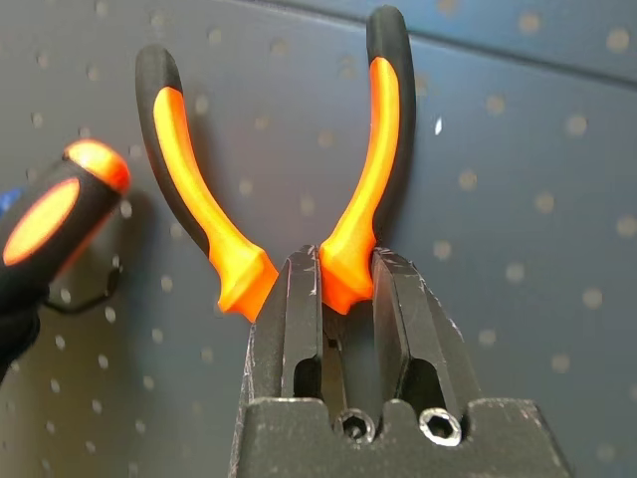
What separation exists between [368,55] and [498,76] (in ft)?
0.138

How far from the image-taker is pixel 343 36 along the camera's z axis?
0.447 feet

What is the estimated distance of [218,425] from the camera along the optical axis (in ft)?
0.590

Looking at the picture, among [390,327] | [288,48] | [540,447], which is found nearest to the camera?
[540,447]

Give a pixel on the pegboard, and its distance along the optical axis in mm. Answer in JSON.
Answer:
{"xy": [537, 349], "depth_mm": 137}

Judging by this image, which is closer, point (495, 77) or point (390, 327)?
point (390, 327)

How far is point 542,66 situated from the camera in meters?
0.122

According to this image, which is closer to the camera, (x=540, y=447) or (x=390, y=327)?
(x=540, y=447)

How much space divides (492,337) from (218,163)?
4.78 inches

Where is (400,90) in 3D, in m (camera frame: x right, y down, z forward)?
(0.026, -0.045, 0.118)

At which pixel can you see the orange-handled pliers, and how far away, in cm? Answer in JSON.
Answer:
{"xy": [348, 249], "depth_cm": 11.8}

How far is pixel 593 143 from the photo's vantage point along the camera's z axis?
0.401ft

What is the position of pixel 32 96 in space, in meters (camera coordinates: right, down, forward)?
(-0.126, -0.065, 0.176)

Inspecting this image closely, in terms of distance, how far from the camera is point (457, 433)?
0.200 feet

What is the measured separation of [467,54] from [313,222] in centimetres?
7.7

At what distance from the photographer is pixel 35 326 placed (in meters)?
0.130

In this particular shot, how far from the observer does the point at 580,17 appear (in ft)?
0.386

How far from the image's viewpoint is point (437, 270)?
0.464ft
